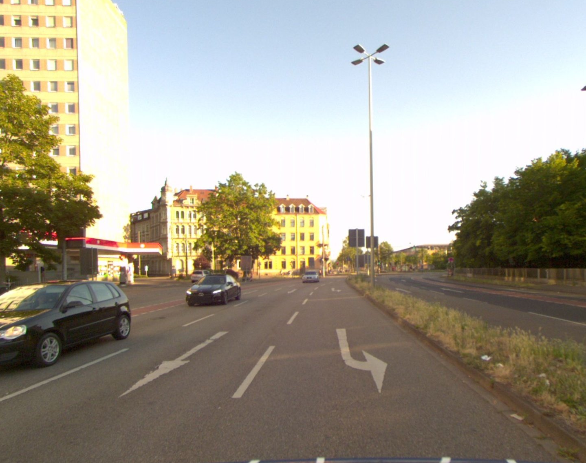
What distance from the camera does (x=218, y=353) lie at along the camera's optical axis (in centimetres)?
748

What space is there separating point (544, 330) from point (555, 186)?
28.0 m

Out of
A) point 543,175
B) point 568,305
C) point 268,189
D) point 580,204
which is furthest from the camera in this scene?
point 268,189

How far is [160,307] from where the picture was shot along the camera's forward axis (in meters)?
18.3

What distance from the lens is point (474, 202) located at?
42.2m

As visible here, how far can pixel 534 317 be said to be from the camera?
35.2 ft

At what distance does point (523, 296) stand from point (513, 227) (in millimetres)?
14314

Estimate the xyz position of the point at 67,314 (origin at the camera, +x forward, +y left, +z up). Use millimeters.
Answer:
(7075, 4143, -1564)

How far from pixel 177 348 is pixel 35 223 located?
14.8m

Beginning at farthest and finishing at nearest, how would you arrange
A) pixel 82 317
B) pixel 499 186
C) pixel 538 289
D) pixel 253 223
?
pixel 253 223 → pixel 499 186 → pixel 538 289 → pixel 82 317

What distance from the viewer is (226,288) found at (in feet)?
58.1

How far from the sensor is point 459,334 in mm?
6933

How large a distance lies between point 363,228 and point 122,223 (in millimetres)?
37296

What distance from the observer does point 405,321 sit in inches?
369

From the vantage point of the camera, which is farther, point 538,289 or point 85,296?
point 538,289

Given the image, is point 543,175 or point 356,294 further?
point 543,175

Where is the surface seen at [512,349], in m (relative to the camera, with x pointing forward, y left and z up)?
(5.53, -3.53, -1.88)

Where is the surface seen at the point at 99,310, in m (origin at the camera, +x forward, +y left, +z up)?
(8.20, 4.13, -1.74)

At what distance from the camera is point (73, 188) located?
20.5 metres

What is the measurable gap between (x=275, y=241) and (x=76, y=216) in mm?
37896

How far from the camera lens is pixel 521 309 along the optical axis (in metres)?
12.8

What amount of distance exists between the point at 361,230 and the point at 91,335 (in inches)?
1969
